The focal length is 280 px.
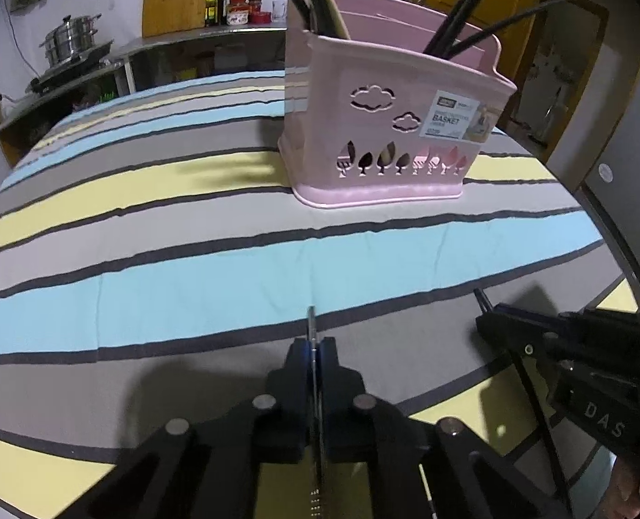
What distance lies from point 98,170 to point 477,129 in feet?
0.999

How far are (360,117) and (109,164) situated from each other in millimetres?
213

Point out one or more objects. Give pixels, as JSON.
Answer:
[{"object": "steel pot", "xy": [69, 42]}]

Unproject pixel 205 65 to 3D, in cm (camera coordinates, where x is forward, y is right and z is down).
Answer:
(100.5, -52.2, -91.7)

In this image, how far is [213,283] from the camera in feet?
0.438

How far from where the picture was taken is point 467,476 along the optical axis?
43mm

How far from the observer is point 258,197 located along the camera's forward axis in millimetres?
176

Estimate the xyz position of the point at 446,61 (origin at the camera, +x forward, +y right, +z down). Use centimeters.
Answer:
(11.1, 6.7, -10.6)

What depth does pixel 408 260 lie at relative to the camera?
156 millimetres

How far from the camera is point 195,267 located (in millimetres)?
138

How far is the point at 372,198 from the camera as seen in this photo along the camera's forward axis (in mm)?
183

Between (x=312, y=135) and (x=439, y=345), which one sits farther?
(x=312, y=135)

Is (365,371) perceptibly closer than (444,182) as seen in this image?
Yes

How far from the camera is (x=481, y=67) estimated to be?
15.1 centimetres

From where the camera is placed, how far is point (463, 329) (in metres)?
0.133

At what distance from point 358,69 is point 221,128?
0.160 metres

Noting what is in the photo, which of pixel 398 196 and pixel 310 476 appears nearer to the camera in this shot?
pixel 310 476

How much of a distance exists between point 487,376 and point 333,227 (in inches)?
4.77
